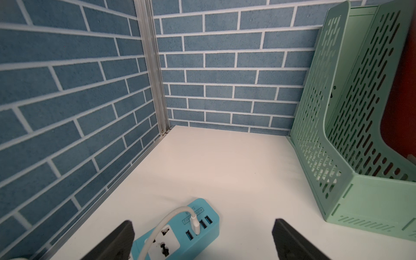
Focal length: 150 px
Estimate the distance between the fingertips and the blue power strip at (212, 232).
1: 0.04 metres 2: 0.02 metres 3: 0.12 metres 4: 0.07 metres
3
